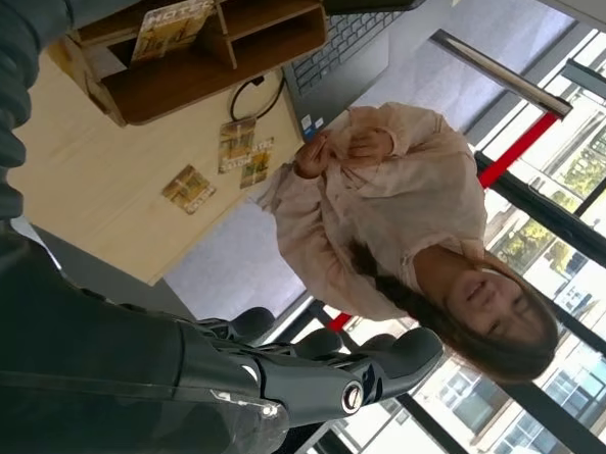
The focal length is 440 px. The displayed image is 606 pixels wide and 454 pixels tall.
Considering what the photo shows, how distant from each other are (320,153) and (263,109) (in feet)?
1.10

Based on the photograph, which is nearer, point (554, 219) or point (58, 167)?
point (58, 167)

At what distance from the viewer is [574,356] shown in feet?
9.78

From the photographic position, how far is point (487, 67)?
1.57m

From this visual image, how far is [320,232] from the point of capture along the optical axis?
38.92 inches

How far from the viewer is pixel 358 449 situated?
315.5 cm

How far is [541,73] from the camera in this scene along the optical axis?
141.17 inches

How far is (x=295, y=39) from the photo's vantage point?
0.37 m

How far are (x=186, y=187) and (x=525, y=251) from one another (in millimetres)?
3317

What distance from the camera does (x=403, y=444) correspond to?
3.05 meters

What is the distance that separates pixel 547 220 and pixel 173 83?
3.51 metres

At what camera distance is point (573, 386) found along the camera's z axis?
291.6 cm

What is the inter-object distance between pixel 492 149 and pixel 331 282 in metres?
3.14

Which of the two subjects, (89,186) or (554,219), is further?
(554,219)

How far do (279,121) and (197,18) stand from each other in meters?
0.33

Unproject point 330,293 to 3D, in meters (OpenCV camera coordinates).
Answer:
(0.061, 0.146, 0.962)

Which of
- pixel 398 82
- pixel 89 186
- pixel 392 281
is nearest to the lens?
pixel 89 186

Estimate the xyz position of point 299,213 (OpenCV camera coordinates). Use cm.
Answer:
(-0.6, -3.0, 99.6)

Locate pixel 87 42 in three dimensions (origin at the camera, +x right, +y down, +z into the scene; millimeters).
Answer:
(-130, -112, 270)

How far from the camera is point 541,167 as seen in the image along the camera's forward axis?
3508mm

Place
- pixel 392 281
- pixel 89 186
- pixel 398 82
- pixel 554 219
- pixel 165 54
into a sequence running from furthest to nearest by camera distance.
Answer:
pixel 554 219 → pixel 398 82 → pixel 392 281 → pixel 89 186 → pixel 165 54

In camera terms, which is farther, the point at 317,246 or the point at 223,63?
the point at 317,246

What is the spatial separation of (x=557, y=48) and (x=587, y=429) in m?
2.92
